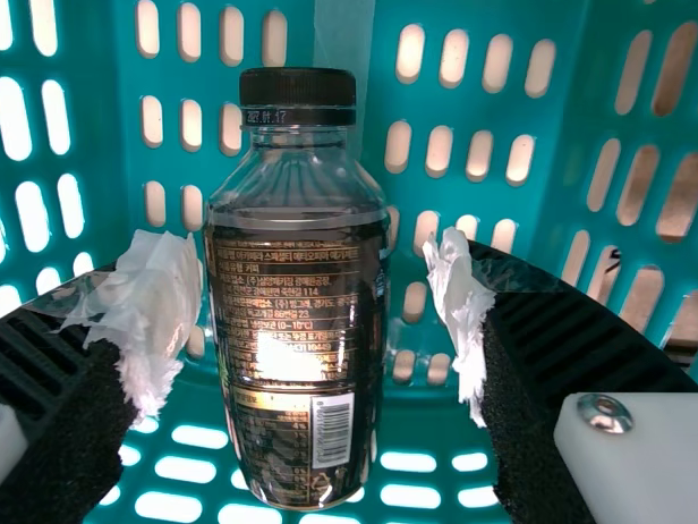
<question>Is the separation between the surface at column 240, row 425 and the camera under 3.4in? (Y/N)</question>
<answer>N</answer>
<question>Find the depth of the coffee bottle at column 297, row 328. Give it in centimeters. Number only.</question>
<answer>14.0</answer>
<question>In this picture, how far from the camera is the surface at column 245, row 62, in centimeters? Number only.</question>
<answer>18.1</answer>
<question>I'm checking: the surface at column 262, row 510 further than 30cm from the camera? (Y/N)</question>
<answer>N</answer>
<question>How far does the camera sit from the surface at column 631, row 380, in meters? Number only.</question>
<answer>0.078</answer>
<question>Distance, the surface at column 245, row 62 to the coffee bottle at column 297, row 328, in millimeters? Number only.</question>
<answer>115</answer>
